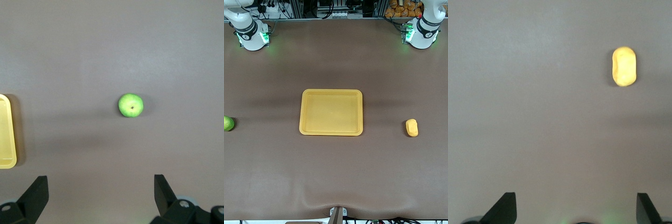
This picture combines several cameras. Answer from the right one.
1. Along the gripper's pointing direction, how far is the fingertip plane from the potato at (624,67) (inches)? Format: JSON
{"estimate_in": 12.5}
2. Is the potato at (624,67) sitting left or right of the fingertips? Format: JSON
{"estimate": "right"}
